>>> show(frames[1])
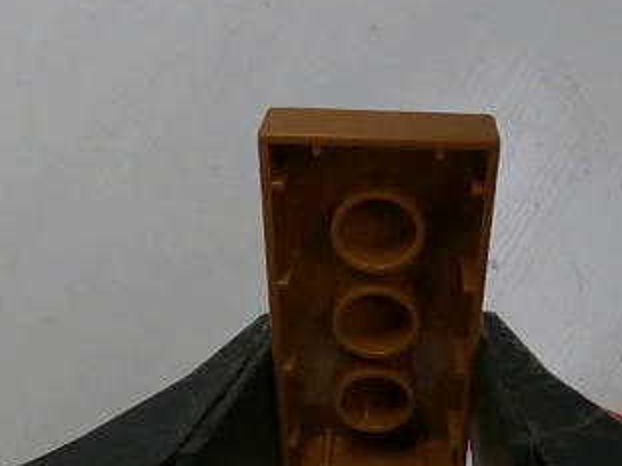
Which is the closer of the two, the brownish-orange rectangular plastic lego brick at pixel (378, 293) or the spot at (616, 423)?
the spot at (616, 423)
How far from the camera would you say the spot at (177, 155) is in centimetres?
36.3 cm
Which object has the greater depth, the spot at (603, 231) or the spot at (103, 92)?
the spot at (103, 92)
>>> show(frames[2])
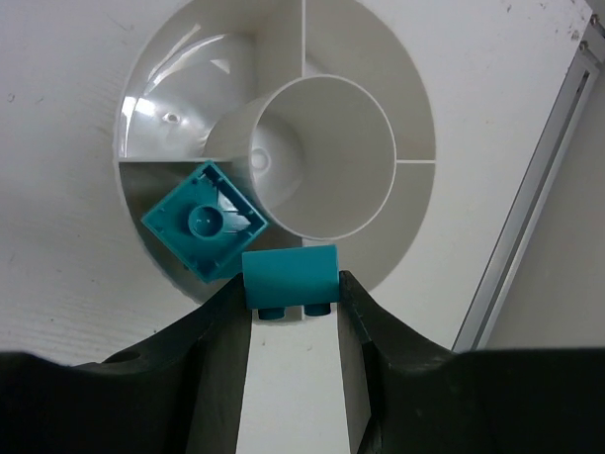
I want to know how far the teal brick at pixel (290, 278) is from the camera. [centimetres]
13.4 cm
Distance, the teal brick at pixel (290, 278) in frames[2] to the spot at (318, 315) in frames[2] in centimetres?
1.7 cm
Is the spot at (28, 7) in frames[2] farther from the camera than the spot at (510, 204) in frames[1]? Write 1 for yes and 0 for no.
0
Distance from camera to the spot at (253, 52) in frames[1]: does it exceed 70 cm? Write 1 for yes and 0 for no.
0
